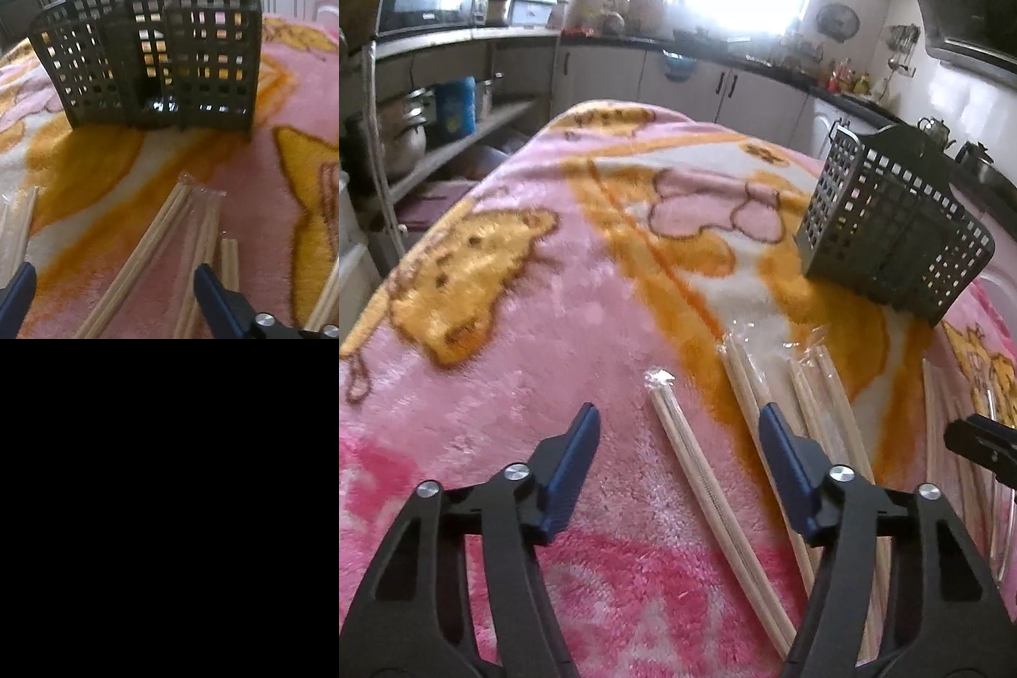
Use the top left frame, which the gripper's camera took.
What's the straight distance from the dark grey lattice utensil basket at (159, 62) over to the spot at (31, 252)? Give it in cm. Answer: 17.0 centimeters
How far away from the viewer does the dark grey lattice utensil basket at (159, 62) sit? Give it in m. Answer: 0.183 meters
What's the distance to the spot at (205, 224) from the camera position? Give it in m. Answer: 0.160 meters
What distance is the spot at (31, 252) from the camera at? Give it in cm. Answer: 15.4 centimeters
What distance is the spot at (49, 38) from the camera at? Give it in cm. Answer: 17.4 centimeters
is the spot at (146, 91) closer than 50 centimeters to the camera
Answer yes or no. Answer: yes
